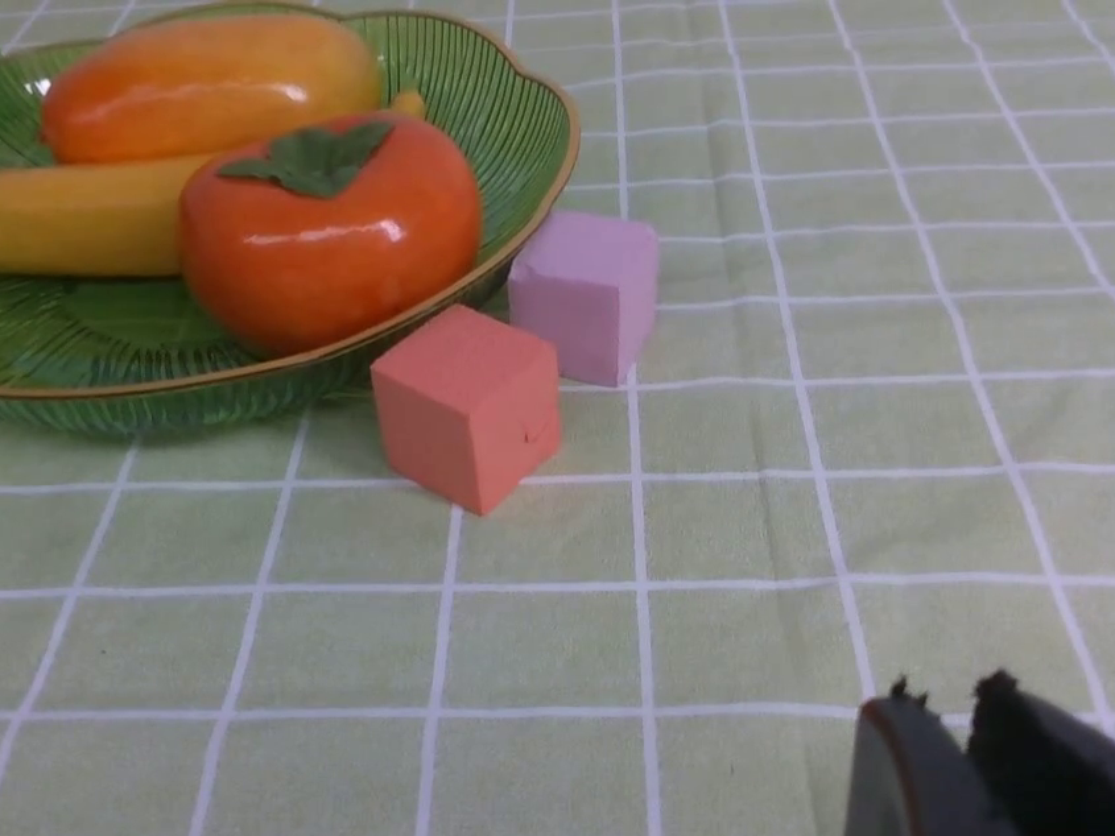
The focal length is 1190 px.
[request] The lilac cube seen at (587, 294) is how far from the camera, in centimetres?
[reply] Maybe 33.1 centimetres.
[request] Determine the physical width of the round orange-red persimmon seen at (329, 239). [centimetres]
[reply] It measures about 8.5 centimetres.
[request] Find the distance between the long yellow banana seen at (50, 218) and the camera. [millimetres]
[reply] 375 millimetres or so.
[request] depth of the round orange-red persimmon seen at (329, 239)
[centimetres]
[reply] Its depth is about 31.6 centimetres.
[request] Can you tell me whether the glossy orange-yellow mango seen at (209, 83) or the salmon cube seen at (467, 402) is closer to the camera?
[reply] The salmon cube is closest.
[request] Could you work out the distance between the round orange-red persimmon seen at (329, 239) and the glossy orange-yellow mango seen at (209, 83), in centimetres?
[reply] roughly 10.1 centimetres
